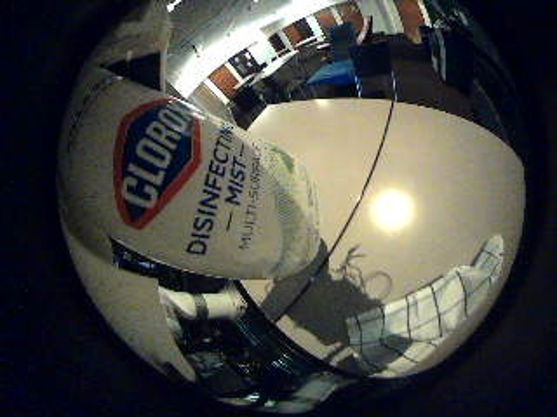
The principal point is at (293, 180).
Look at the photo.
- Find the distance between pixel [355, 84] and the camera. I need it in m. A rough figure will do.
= 1.2
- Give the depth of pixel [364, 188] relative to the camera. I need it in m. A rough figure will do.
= 0.3
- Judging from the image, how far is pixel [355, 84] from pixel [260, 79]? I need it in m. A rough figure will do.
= 1.5
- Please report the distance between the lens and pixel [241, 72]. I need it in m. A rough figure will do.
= 4.5
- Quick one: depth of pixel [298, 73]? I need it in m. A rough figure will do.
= 3.1
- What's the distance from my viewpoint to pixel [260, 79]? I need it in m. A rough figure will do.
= 1.8
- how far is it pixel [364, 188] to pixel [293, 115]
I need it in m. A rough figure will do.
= 0.5
